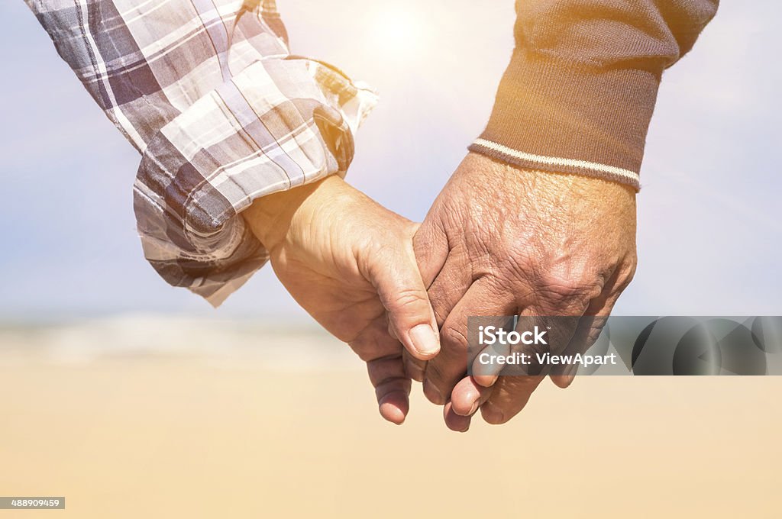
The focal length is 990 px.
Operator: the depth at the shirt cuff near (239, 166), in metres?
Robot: Depth: 0.51m.
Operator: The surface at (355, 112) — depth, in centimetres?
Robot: Its depth is about 57cm.
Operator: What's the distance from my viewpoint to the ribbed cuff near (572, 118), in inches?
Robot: About 18in.
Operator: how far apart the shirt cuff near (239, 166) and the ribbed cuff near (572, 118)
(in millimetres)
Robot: They're about 172mm apart.
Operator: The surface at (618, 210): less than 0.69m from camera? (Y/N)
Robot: Y
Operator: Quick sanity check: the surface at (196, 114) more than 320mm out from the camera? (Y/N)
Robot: Y
